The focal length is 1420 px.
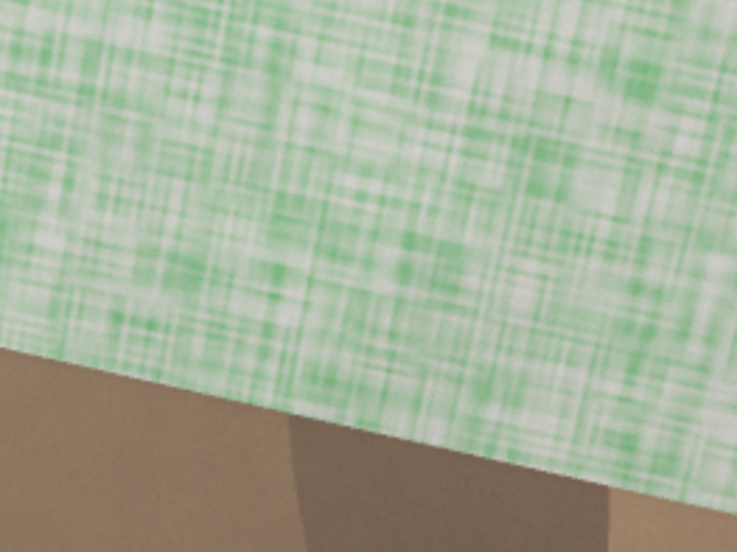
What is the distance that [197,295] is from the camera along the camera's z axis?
0.222m

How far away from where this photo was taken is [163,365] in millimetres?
224

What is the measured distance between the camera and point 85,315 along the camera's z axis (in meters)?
0.224

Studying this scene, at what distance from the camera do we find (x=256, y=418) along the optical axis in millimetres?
223

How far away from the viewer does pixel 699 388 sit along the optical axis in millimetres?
214

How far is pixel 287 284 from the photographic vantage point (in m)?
0.220
